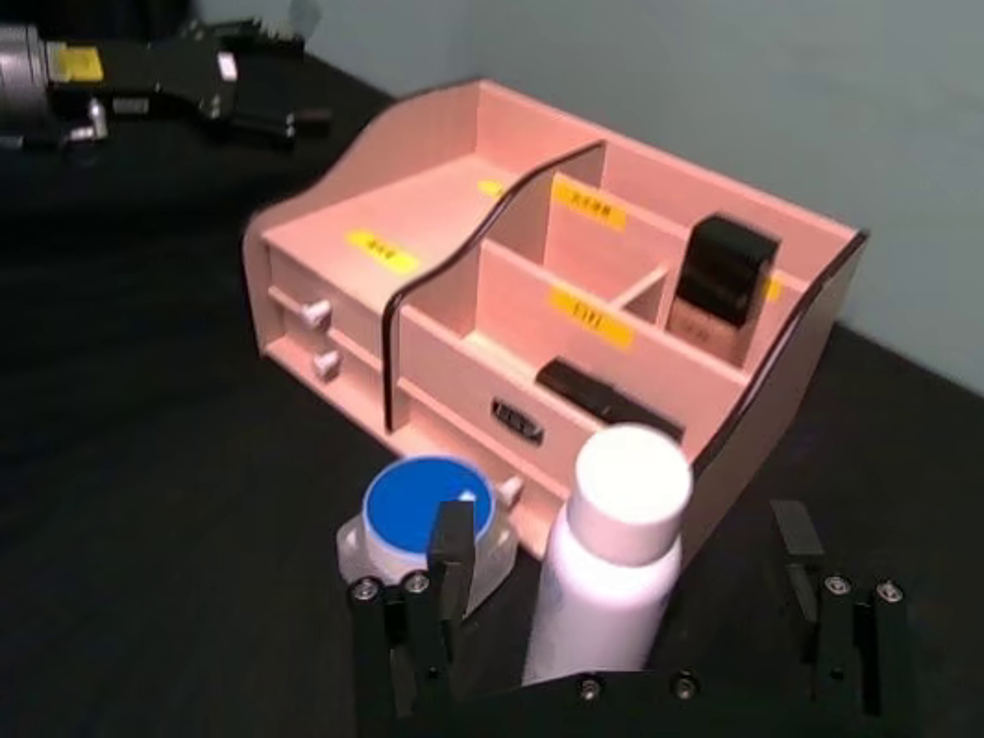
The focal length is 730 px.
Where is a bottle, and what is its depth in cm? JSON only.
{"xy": [615, 548], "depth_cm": 21.0}
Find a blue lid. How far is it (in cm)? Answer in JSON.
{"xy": [404, 496], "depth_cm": 30.5}
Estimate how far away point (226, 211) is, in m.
0.563
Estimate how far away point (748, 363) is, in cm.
37.8
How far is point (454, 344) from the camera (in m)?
0.337
